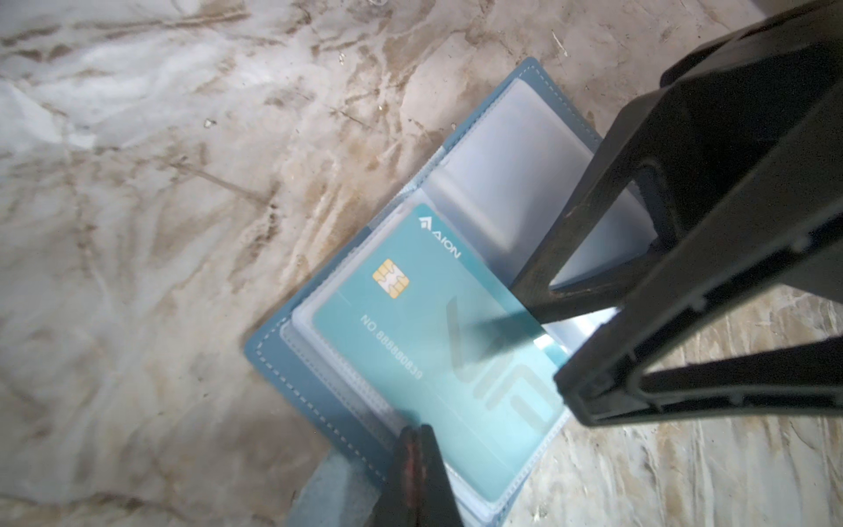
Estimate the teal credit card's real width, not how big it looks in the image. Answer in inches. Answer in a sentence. Width-wise, the teal credit card comes in at 2.1 in.
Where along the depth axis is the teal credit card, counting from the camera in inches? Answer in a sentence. The range from the camera to the teal credit card is 4.0 in.
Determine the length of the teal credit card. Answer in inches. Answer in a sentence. Taking its longest dimension, the teal credit card measures about 3.4 in.
